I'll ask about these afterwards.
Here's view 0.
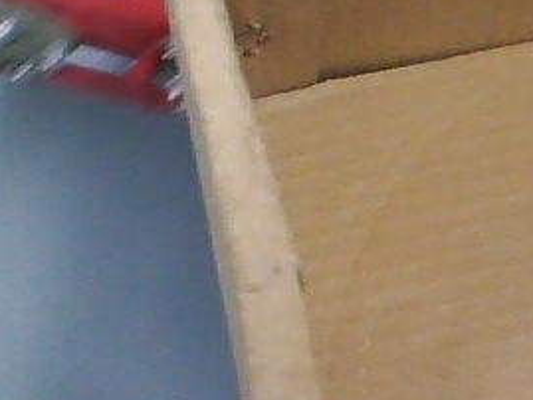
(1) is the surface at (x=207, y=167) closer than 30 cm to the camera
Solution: Yes.
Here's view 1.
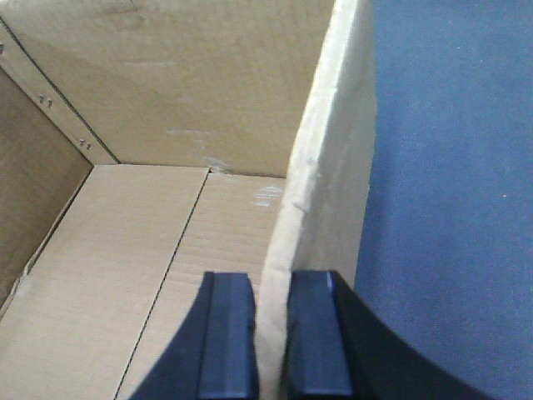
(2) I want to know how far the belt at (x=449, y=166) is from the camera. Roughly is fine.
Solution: Approx. 50 cm.
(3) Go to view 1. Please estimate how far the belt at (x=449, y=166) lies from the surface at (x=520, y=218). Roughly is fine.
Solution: Approx. 9 cm.
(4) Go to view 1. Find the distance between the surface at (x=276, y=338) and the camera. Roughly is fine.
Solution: Approx. 9 cm.
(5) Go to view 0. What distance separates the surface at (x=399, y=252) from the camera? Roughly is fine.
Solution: Approx. 31 cm.
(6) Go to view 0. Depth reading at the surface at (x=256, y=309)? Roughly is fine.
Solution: Approx. 11 cm.
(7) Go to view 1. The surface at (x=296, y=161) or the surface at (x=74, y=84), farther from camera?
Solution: The surface at (x=74, y=84).
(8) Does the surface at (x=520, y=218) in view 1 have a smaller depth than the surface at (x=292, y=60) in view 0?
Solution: No.
